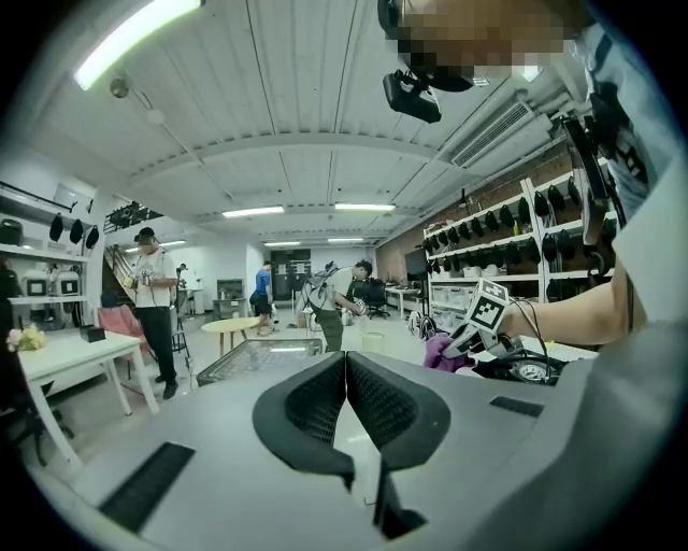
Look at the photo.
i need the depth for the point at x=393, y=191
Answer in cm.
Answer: The point at x=393, y=191 sits about 322.7 cm away.
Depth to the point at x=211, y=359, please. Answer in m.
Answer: 1.941 m from the camera.
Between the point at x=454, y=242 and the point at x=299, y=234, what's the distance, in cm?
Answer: Just about 437.2 cm.
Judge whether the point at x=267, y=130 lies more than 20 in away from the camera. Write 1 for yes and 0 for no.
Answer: 1
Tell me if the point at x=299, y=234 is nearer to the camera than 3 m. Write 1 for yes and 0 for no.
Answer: 0
